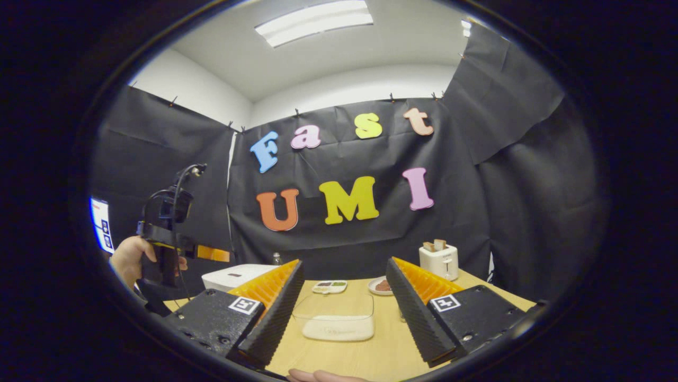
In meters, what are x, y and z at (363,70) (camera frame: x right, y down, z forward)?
(0.333, -2.158, 1.925)

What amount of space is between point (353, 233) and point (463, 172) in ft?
3.02

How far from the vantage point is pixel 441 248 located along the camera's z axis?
61.3 centimetres

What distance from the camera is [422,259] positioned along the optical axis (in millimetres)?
689

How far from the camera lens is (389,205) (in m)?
1.07

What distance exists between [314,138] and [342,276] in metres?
1.14

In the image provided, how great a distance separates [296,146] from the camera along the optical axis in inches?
48.32

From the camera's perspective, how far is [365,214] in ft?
3.53

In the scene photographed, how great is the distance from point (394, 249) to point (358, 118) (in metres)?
1.14

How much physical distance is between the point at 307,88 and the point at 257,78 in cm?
89.1

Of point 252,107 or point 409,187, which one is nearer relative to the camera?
point 409,187

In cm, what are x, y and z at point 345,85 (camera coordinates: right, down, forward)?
(5.0, -168.3, 186.5)

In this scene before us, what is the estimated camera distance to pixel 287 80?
2002 mm

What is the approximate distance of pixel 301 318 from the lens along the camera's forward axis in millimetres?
410

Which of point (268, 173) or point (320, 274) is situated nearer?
point (320, 274)

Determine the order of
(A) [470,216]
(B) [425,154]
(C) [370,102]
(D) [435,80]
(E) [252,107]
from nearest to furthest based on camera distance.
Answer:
(A) [470,216] → (B) [425,154] → (C) [370,102] → (D) [435,80] → (E) [252,107]

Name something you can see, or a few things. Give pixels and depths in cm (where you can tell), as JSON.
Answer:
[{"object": "cooker", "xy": [233, 275]}, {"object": "rice container", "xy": [333, 318], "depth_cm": 39.5}]

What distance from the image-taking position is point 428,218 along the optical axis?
3.277ft
